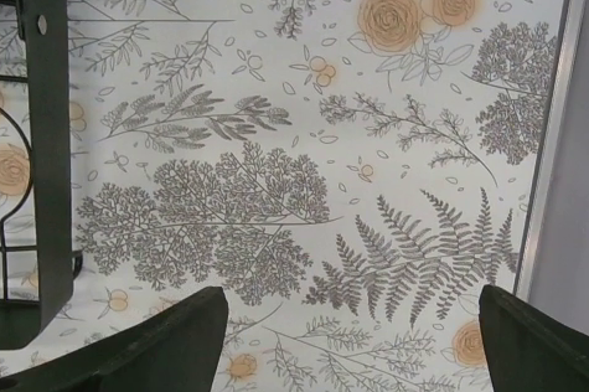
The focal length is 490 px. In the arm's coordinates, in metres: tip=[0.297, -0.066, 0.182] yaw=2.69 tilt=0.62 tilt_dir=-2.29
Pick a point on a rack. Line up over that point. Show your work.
Rack: pixel (4, 321)
Going straight down, the gripper lands at: (304, 190)
Offset right in the image: about -0.168 m
Offset up in the image: about -0.059 m
Image right, in the arm's axes = (cos(yaw), sin(yaw)) = (cos(2.69), sin(2.69)) = (-0.900, 0.436)
Image up, in the arm's axes = (-sin(yaw), cos(yaw)) = (-0.436, -0.900)
Move = offset right * image right + offset up * image up = -0.168 * (-0.900, 0.436) + (-0.059) * (-0.436, -0.900) = (0.177, -0.020) m
Target = tip + move = (0.297, -0.066) + (0.177, -0.020) = (0.474, -0.086) m
Length of the move = sqrt(0.177^2 + (-0.020)^2) = 0.178 m
Lined up before moving (within 0.02 m)? 0.178 >= 0.02, so no
